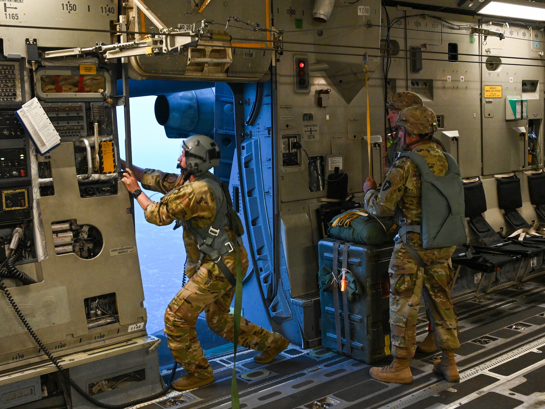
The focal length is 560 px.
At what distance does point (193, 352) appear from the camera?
4.22m

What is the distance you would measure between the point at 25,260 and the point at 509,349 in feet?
13.1

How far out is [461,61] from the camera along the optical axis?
6.97 meters

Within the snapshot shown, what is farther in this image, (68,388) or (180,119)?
(180,119)

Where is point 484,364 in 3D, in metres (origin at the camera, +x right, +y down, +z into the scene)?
(1.73, 1.31, 4.62)

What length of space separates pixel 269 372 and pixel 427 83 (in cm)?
398

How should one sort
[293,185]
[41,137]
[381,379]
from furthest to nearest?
[293,185] > [381,379] > [41,137]

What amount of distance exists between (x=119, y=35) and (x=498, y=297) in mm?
4981

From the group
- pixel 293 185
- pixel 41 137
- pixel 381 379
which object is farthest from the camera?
pixel 293 185

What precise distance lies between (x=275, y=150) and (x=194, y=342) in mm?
1902

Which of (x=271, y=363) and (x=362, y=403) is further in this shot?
(x=271, y=363)

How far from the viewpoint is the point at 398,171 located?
425 centimetres

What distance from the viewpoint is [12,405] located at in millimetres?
3621

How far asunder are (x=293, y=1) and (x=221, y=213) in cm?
221

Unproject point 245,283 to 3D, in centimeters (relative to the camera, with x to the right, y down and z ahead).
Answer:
(-28, 83, 596)

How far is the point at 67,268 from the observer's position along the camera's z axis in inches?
155

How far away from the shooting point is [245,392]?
14.0 ft

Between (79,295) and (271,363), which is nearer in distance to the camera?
(79,295)

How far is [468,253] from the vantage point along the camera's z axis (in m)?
5.94

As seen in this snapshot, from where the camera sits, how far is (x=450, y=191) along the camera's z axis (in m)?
4.26

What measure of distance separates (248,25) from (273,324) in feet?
9.26

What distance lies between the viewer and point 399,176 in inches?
167

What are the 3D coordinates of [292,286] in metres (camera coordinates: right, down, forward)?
(0.19, 0.77, 5.28)
